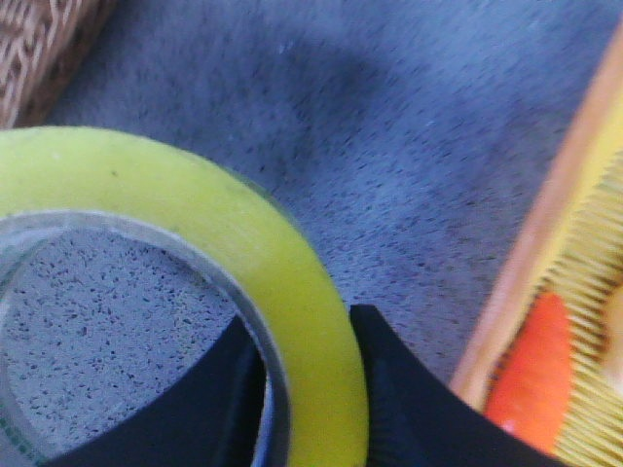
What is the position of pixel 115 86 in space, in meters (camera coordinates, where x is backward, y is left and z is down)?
(-0.259, 0.103, -0.073)

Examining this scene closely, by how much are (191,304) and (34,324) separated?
0.081m

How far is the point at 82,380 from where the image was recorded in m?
0.246

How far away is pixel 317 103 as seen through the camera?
0.259 meters

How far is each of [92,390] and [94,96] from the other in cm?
15.2

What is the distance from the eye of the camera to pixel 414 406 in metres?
0.069

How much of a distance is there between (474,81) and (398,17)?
0.056m

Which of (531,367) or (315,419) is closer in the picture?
(315,419)

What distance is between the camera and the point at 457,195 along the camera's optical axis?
0.815 feet

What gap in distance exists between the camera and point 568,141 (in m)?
0.181

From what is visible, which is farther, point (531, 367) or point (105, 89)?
point (105, 89)

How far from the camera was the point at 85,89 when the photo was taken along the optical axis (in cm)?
25.6

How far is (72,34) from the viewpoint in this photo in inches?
9.44

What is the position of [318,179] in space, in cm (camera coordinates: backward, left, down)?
(-25.3, -0.6, -2.3)

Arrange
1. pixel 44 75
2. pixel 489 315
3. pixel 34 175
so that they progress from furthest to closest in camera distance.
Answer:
pixel 44 75 > pixel 489 315 > pixel 34 175

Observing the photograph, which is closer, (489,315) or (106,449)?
(106,449)

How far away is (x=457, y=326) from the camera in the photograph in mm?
239

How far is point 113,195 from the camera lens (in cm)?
8.4

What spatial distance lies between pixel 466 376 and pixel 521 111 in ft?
0.505

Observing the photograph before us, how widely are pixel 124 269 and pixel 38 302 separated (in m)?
0.047

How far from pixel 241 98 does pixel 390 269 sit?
12.2 centimetres

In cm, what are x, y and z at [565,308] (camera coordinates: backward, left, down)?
(-22.5, -11.9, 4.0)

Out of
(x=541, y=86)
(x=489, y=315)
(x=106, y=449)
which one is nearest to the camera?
(x=106, y=449)
